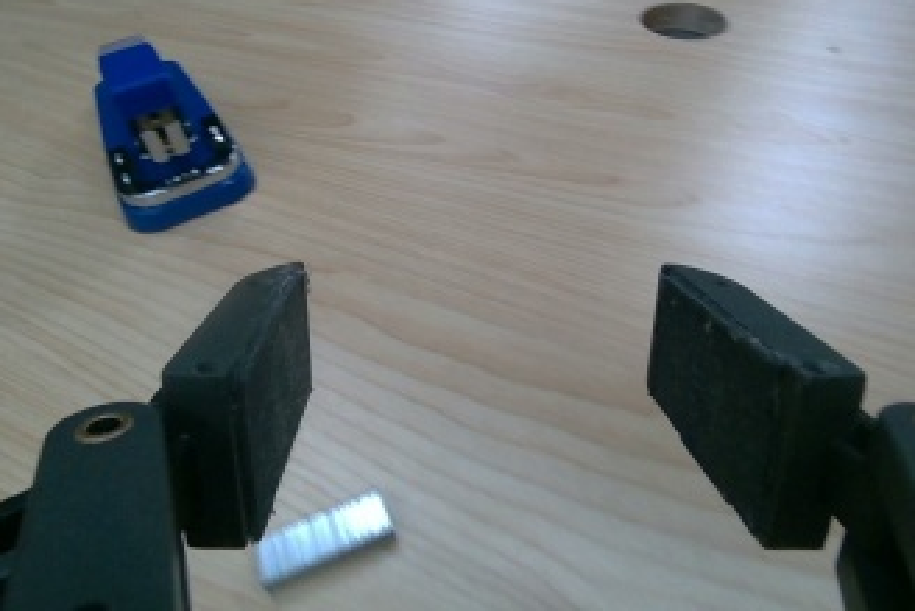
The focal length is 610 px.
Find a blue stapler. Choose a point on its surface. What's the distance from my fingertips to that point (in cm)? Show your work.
Where the fingertips would meet: pixel (481, 311), depth ≈ 11.2 cm
Blue stapler: pixel (177, 163), depth ≈ 26.4 cm
Forward = object depth − fingertip depth = 26.4 − 11.2 = 15.2 cm
Right of the fingertips ≈ -12.1 cm
Down from the fingertips ≈ -5.6 cm
Distance = √(forward² + right² + down²) = √(15.2² + (-12.1)² + (-5.6)²) = 20.2 cm
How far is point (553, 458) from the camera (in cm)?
18.0
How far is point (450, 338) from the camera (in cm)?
21.2
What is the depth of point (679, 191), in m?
0.256
